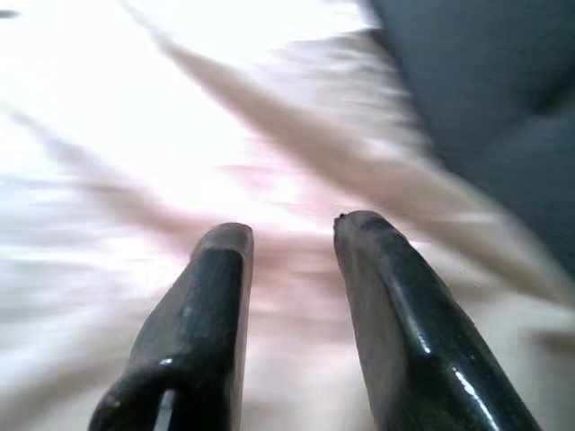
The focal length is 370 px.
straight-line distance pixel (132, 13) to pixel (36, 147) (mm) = 153
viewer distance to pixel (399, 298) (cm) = 6.1
